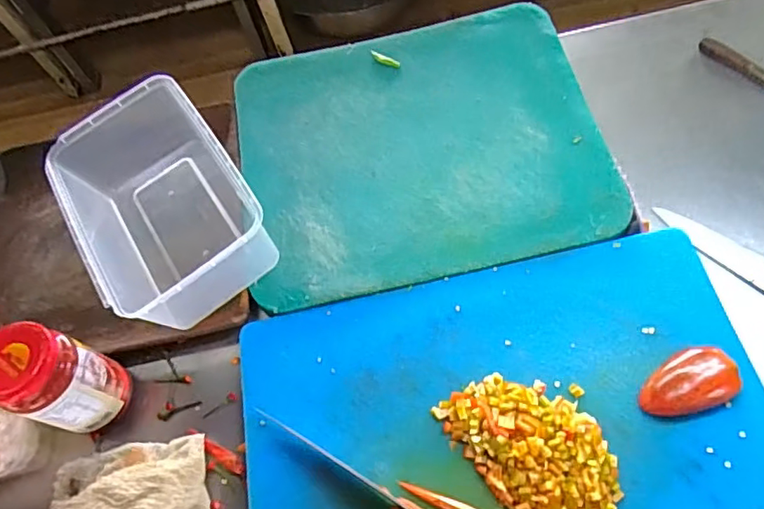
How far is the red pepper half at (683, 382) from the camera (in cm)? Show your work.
Opposite edges: (637, 397), (738, 368)
True span ≈ 8.9 cm
Span in the image = √((738 - 637)² + (397 - 368)²) = 105 px
Focal length ≈ 560 px
Distance from the camera = focal length × true span / span in the image = 560 × 8.9 / 105 = 47.5 cm
